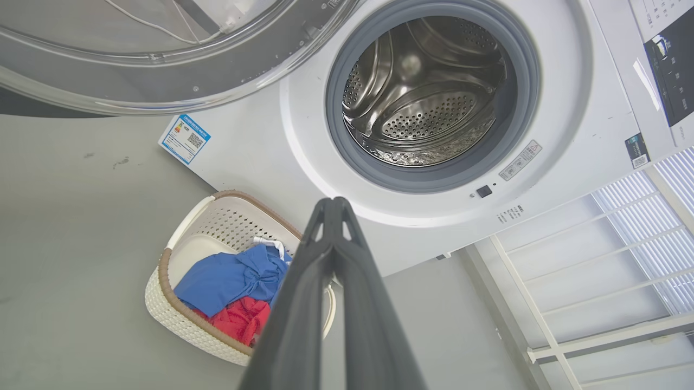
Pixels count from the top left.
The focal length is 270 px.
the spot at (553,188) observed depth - 472 mm
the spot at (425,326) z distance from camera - 1014 mm
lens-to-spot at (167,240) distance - 508 mm
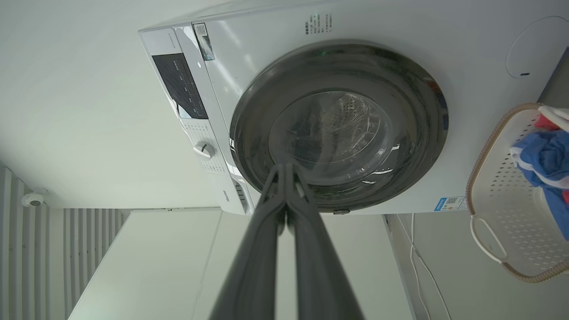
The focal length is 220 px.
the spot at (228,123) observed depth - 524 mm
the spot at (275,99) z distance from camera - 441 mm
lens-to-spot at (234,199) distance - 709 mm
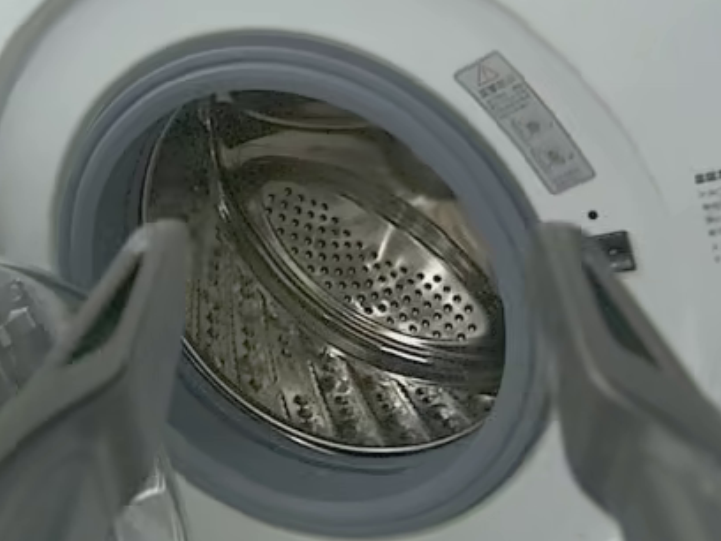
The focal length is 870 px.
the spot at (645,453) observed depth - 79 mm
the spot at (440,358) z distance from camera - 910 mm
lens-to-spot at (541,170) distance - 451 mm
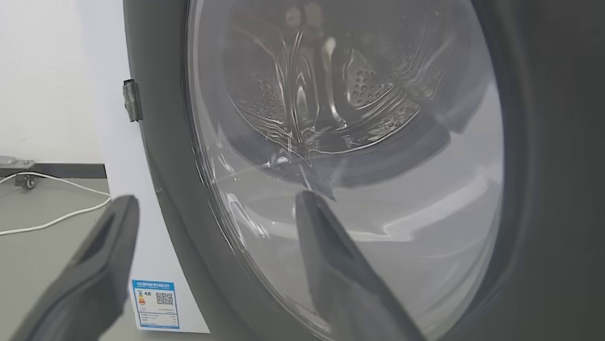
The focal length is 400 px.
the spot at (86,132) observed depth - 1075 mm
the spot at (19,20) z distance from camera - 913 mm
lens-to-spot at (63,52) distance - 964 mm
